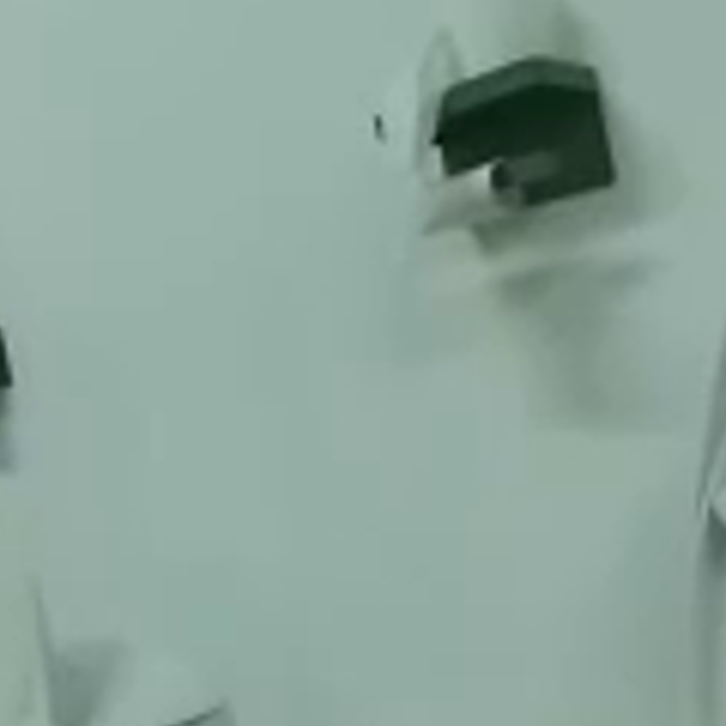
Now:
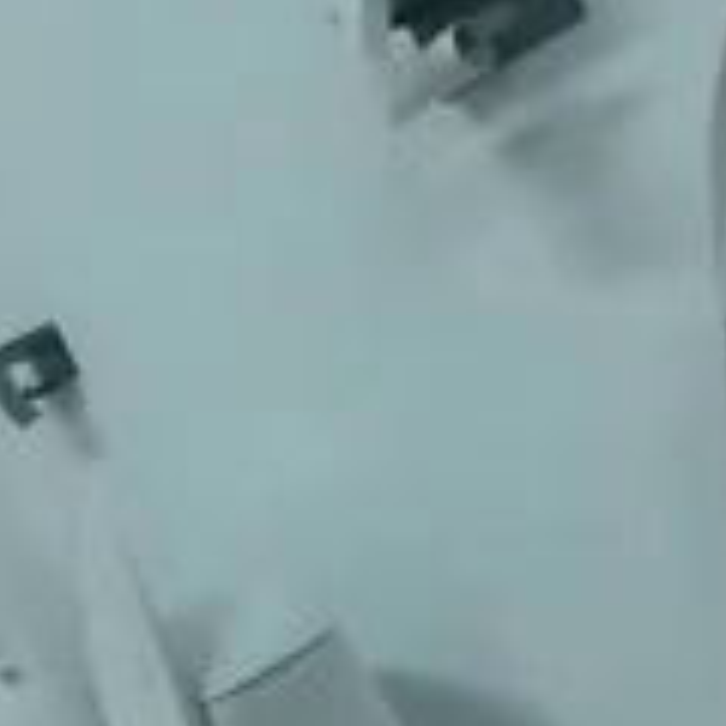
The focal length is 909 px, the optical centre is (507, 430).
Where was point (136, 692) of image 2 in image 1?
[4, 722]
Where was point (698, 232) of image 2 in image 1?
[687, 417]
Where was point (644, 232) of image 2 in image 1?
[623, 395]
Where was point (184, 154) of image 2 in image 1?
[185, 206]
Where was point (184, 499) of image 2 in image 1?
[90, 538]
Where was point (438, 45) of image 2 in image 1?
[472, 177]
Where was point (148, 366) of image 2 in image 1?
[90, 402]
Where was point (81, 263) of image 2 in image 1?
[51, 285]
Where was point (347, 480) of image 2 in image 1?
[265, 562]
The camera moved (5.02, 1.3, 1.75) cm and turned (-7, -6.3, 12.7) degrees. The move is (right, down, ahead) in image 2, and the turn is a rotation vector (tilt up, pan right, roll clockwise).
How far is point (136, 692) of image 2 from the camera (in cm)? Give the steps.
In image 1: (4, 722)
Lens distortion: too large to triangulate
Depth ≈ 95.0 cm
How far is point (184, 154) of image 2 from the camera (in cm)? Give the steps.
In image 1: (185, 206)
Lens distortion: too large to triangulate
Depth ≈ 105.1 cm
